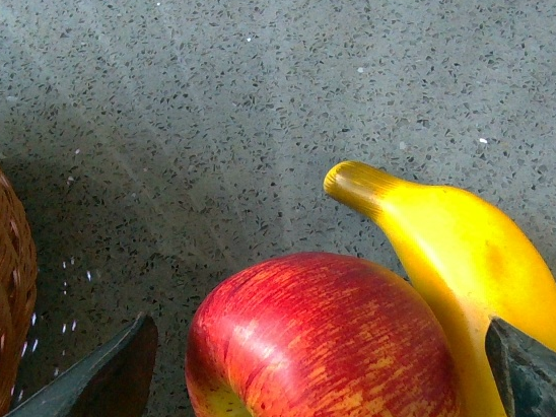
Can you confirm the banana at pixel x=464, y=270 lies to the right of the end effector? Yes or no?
Yes
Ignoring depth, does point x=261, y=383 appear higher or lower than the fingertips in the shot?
Lower
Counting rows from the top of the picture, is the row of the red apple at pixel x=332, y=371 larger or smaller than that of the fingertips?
Larger
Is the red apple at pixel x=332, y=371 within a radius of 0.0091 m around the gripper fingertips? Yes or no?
No
